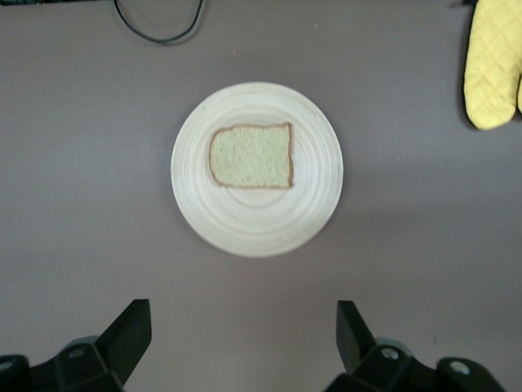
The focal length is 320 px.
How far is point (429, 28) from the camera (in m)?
0.571
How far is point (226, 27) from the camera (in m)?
0.563
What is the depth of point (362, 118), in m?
0.588
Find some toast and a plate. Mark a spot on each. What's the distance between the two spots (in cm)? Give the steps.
Toast: pixel (251, 154), depth ≈ 55.8 cm
Plate: pixel (253, 224), depth ≈ 59.0 cm
Difference across the image ≈ 12.6 cm
Depth difference = 59.0 - 55.8 = 3.2 cm
Total distance = sqrt(difference across the image^2 + depth difference^2) = sqrt(12.6^2 + 3.2^2) = 13.0 cm
